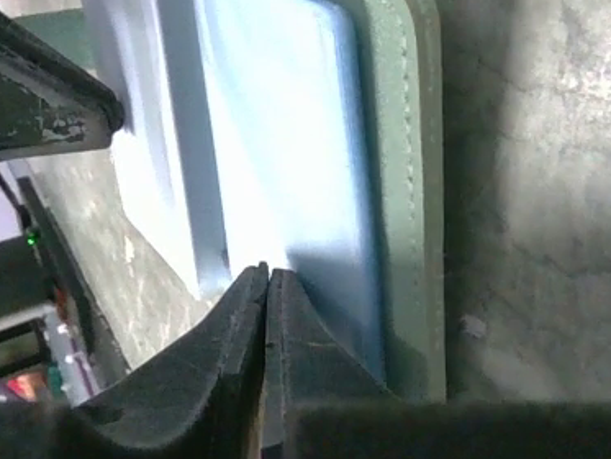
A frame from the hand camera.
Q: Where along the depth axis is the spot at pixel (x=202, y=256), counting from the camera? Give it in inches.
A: 7.2
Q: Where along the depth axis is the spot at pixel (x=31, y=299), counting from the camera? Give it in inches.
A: 22.3
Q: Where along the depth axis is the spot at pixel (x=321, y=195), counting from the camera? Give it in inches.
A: 4.6
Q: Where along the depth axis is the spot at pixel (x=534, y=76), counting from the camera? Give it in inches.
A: 3.2
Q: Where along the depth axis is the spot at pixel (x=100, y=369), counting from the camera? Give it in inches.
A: 21.2
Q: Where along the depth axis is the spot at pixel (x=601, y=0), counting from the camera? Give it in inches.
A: 2.8
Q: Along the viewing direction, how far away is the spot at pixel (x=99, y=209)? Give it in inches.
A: 14.5
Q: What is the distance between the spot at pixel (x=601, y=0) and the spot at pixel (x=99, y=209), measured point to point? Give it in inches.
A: 12.9
